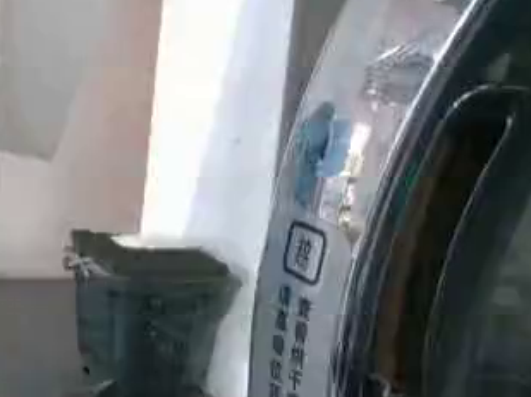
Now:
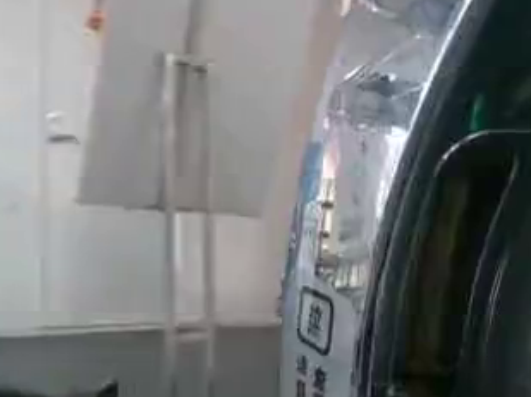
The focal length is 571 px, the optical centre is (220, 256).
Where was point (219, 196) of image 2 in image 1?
[2, 129]
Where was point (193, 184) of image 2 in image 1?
out of view
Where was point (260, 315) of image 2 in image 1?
[43, 266]
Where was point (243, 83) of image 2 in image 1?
[39, 6]
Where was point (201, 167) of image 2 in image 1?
out of view
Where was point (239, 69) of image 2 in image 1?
out of view
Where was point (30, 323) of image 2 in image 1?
out of view
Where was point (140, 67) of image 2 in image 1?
out of view
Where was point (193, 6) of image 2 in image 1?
out of view
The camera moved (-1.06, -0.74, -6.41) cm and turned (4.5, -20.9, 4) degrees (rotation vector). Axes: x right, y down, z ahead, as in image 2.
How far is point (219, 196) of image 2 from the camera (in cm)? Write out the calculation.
In image 1: (2, 129)
Lens distortion: small
With the camera's turn undone = (2, 129) rotated by (-4.5, 20.9, -4) degrees = (215, 190)
Parallax in y = 190 - 196 = -6 px, too small to triangulate
Depth ≈ 158.6 cm
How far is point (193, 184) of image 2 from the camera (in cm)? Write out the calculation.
In image 1: out of view, so can't triangulate
Depth ≈ 151.7 cm
